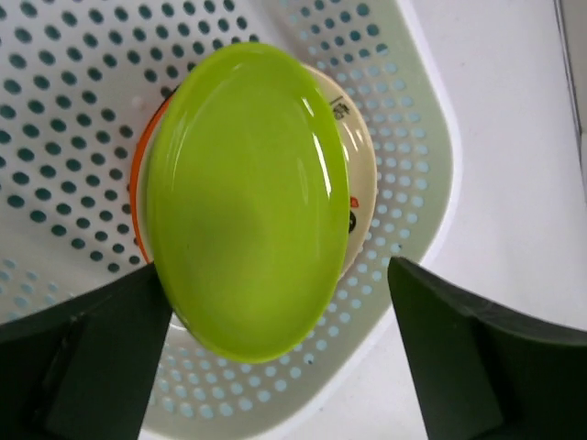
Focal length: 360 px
Question: Is the white perforated plastic bin at (x=90, y=66) left or right of the gripper, and by how much?
[1] right: 0.101 meters
[2] left: 0.101 meters
Answer: [2]

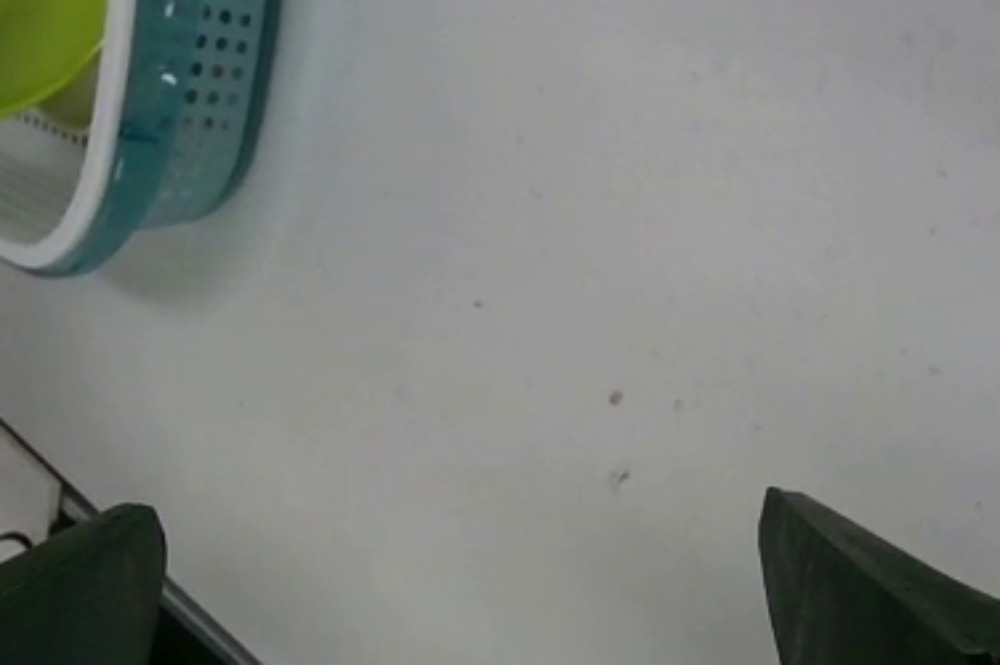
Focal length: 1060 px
Question: Is the white perforated plastic bin at (x=176, y=46) left or right of the gripper, and by how much?
[1] left: 0.115 meters
[2] right: 0.115 meters
Answer: [1]

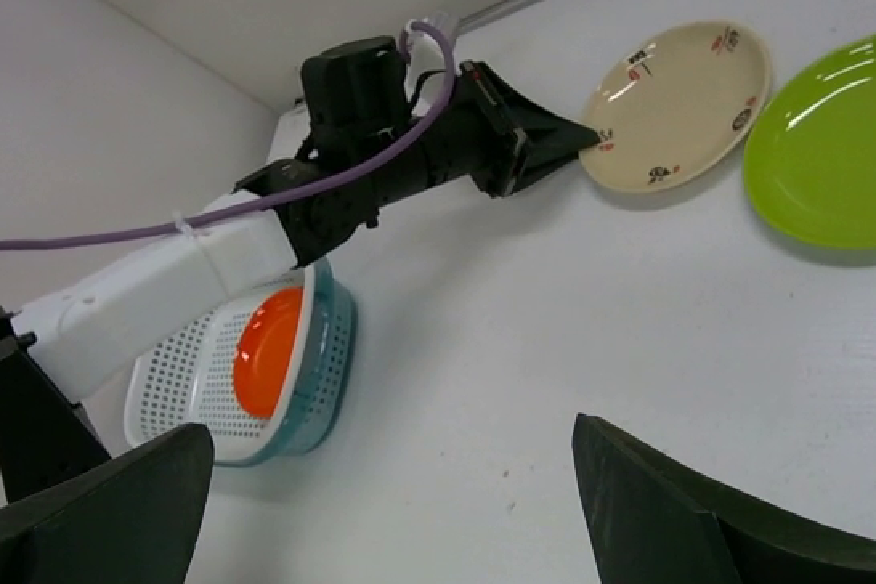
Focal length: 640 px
Question: Is the lime green plate at (x=836, y=145) left or right of the gripper, and by how much?
[1] left: 0.280 meters
[2] right: 0.280 meters
Answer: [2]

